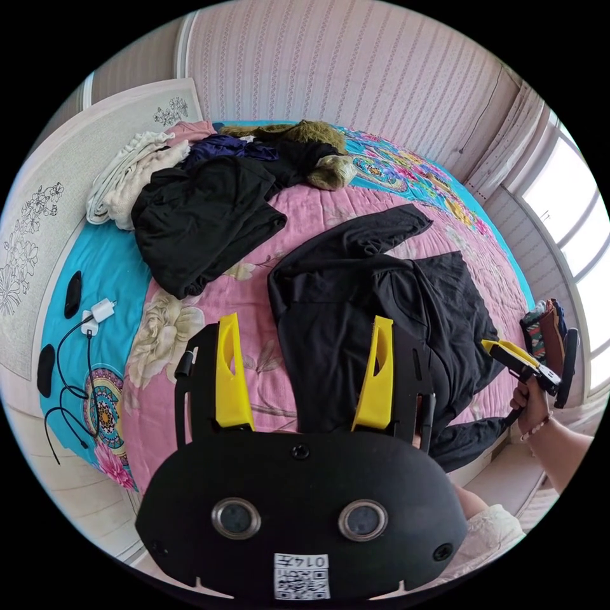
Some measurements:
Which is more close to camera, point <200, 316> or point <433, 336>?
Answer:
The nearer one is point <200, 316>.
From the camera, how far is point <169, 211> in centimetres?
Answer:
About 28.6 cm.
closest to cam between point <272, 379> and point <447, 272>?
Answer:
I'd say point <272, 379>.
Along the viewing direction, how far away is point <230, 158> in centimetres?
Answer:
Close to 30.9 cm.
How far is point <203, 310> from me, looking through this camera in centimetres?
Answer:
28.6 cm, roughly.
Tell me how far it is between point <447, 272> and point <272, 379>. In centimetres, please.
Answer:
They're about 55.4 cm apart.
